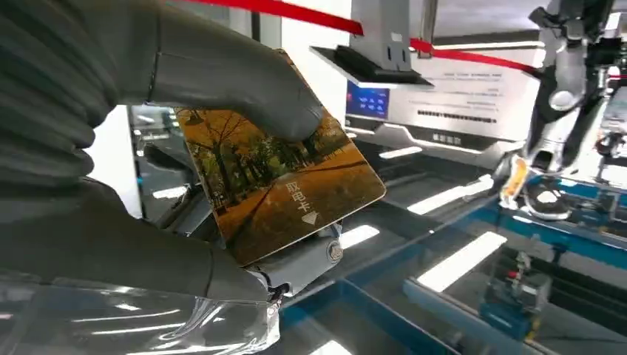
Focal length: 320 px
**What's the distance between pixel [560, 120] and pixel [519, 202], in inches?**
23.6in

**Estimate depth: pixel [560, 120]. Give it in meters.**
1.391m

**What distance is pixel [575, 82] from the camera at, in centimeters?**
132.9cm

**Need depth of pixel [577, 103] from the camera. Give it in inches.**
53.0in

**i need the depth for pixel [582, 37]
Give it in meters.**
1.302m

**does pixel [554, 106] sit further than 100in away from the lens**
No

